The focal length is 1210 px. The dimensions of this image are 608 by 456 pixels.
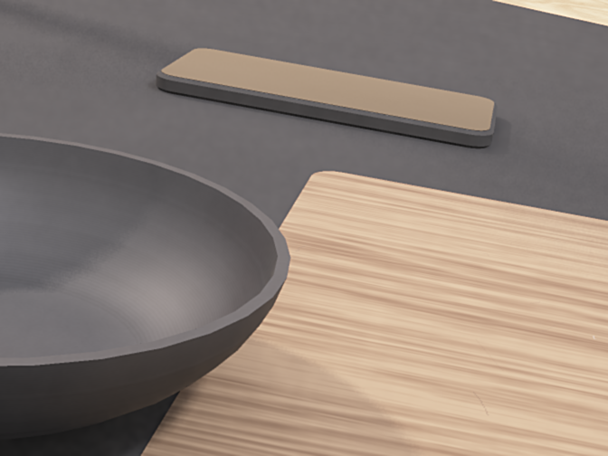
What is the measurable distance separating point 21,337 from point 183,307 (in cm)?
4.0

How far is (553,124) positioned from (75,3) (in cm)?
30.0

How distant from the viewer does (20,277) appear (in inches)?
12.51

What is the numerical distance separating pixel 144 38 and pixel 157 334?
0.385 m

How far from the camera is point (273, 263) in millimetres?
276

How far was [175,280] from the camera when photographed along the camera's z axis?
12.16 inches

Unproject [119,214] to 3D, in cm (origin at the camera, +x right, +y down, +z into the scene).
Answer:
(-5.0, -0.4, 32.8)

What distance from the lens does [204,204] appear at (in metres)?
0.316

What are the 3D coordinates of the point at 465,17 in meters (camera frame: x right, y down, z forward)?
(0.118, -0.154, 0.879)

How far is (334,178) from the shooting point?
17.97 inches

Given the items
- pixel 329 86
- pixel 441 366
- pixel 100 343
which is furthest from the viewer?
pixel 329 86

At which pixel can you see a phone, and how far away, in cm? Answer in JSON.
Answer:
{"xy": [332, 97], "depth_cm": 54.8}

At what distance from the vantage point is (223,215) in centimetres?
31.0

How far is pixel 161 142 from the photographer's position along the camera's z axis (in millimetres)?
473

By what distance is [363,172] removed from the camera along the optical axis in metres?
0.472

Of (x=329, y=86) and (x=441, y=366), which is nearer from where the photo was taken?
(x=441, y=366)

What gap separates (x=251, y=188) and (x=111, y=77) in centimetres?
15.6
